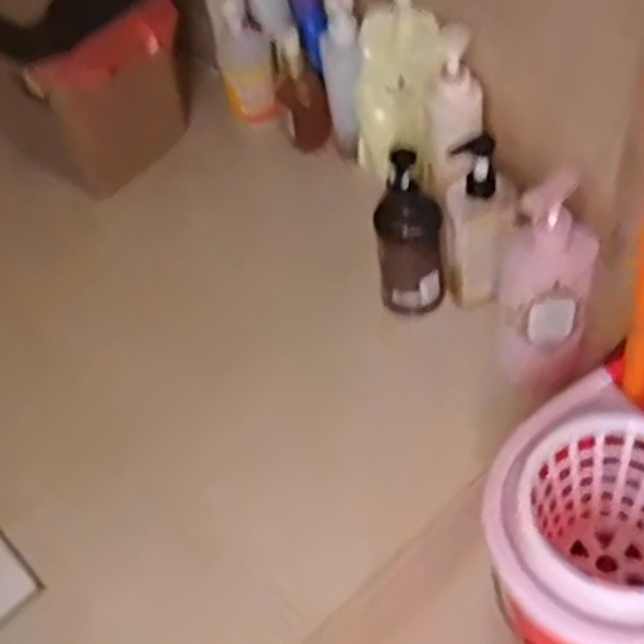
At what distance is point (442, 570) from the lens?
1.011m

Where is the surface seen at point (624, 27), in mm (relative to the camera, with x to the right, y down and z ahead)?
(292, -284, 887)

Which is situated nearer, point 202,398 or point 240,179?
point 202,398

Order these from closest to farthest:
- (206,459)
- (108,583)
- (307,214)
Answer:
(108,583), (206,459), (307,214)

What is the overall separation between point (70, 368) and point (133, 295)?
0.122m

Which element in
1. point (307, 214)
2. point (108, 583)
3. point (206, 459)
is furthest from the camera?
point (307, 214)

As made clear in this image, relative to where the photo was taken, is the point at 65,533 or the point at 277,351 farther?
the point at 277,351

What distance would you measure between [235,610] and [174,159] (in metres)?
0.613

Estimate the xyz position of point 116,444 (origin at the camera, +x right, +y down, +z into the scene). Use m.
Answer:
(-0.236, 0.141, 1.101)

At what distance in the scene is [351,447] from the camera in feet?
3.572

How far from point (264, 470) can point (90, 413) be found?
0.215 meters

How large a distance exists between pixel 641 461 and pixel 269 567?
439mm

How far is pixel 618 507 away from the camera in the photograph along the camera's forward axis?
0.828 metres

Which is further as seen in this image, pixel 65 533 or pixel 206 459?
pixel 206 459

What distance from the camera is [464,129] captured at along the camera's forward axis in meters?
1.026

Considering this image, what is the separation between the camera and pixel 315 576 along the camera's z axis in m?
1.028

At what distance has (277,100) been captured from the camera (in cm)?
123.7

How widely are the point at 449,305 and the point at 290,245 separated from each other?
0.791 ft

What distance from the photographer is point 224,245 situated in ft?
4.058

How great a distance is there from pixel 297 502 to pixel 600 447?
1.301 ft

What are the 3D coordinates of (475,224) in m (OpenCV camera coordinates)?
(0.162, -0.103, 0.979)

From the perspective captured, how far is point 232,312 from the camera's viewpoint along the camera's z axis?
46.65 inches

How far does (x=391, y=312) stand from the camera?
109.6 cm
